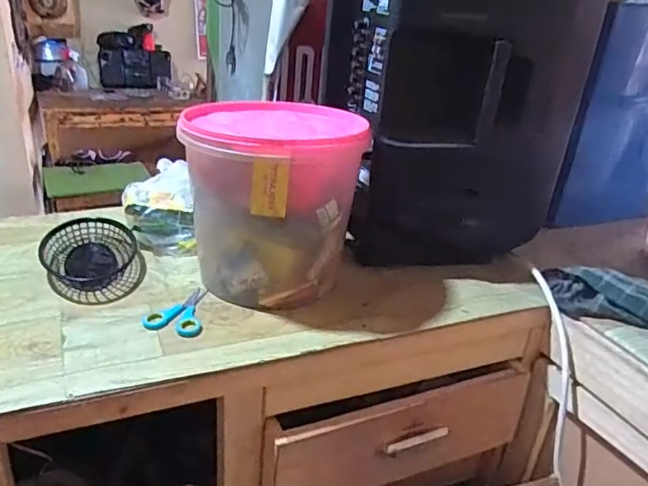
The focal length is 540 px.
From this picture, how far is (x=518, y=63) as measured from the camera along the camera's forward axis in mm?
749

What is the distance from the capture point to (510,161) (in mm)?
813

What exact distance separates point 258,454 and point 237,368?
5.73 inches

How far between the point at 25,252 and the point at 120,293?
18.0 cm

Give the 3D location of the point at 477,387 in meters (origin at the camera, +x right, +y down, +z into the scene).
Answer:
(0.229, 0.218, 0.832)

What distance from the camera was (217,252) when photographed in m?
0.739

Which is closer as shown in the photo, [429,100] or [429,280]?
[429,100]

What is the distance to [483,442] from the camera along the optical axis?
0.867 meters

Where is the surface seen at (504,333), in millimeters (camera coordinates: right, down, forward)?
(267, 135, 825)

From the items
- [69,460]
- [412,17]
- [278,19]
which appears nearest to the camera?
[412,17]

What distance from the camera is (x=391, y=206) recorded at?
0.856 meters

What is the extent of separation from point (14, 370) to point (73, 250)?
304mm

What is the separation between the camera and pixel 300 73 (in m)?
1.304

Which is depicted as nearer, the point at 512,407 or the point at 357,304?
the point at 357,304

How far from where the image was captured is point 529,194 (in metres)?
0.864

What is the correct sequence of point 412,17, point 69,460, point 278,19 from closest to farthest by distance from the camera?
1. point 412,17
2. point 69,460
3. point 278,19

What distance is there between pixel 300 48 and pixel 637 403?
98.0cm

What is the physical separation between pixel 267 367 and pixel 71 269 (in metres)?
0.361

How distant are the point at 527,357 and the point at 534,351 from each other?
1.3 centimetres

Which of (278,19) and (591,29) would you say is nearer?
(591,29)

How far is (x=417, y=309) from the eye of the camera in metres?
0.782

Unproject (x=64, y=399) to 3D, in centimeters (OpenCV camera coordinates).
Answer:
(-27.6, 16.6, 55.7)

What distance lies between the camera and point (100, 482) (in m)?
0.773
